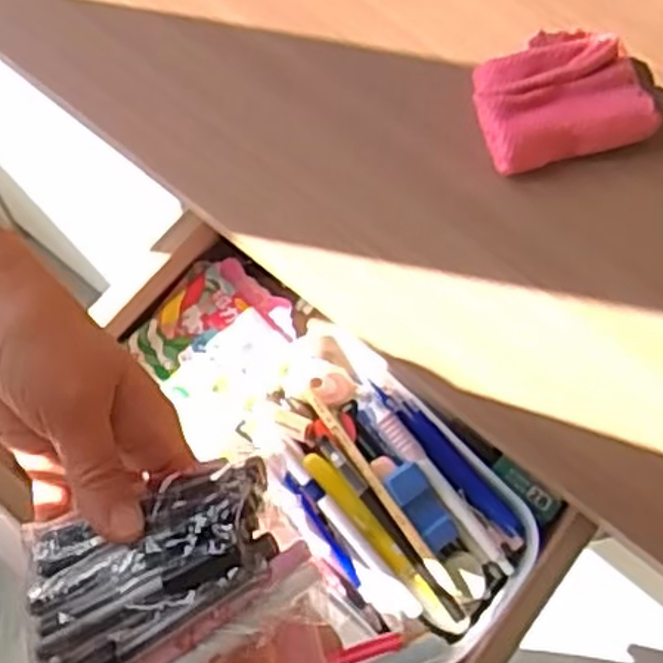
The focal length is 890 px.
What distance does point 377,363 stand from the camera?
0.628 meters

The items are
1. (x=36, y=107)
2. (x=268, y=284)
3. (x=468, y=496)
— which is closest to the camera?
(x=468, y=496)

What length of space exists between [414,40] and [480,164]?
103 millimetres

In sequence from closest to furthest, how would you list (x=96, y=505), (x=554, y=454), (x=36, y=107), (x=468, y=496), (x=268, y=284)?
(x=96, y=505), (x=554, y=454), (x=468, y=496), (x=268, y=284), (x=36, y=107)

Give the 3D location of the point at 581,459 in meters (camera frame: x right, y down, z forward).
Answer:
(0.143, 0.073, 0.542)

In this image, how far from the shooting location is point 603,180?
23.53 inches

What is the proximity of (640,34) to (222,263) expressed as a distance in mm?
340

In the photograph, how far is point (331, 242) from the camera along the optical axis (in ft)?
1.851

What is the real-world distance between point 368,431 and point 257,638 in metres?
0.308

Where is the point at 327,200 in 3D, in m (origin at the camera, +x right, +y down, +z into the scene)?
(-0.003, -0.086, 0.573)

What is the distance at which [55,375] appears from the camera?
32.0 cm

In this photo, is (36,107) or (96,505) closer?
(96,505)

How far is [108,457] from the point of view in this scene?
32.8 centimetres

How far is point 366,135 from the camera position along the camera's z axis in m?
0.592

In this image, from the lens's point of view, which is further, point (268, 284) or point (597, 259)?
point (268, 284)

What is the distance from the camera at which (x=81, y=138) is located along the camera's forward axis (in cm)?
100.6

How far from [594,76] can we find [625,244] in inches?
4.31

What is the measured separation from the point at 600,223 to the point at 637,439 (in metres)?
0.139

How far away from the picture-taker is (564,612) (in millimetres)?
1307

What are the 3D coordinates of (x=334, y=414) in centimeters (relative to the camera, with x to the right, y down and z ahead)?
(0.1, 5.5, 61.7)

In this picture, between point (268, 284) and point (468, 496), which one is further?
point (268, 284)

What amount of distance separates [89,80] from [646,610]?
109.6 cm

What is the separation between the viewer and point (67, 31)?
0.595m
